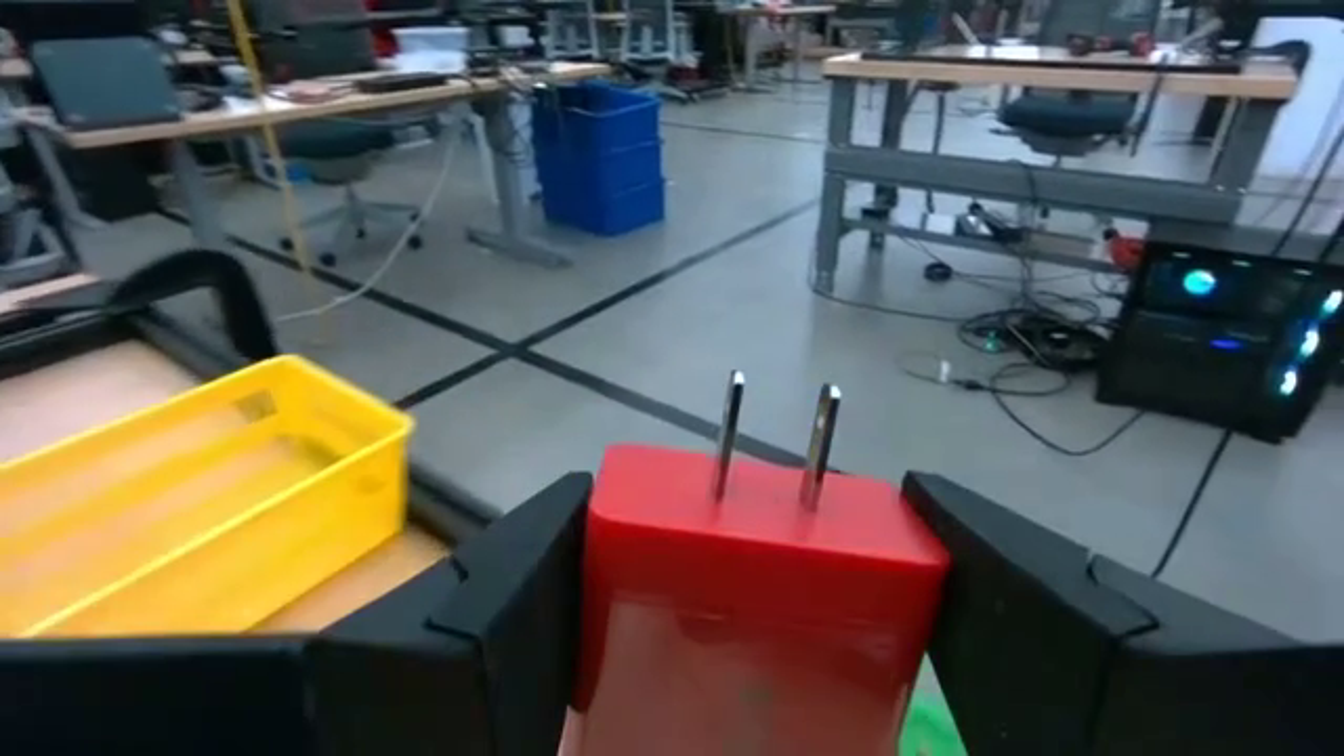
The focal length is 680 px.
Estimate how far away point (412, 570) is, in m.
0.286
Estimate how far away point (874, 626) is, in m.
0.083
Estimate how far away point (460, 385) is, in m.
2.031
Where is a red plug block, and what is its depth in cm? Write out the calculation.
Pixel: (763, 574)
Edges: (584, 557), (939, 593)
Size in pixels = sqrt((939 - 584)^2 + (593 - 557)^2) = 357 px
Real size: about 4.4 cm
Distance = focal length * real size / size in pixels = 680 * 4.4 / 357 = 8.4 cm
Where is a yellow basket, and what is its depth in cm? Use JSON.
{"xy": [190, 513], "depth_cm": 30.9}
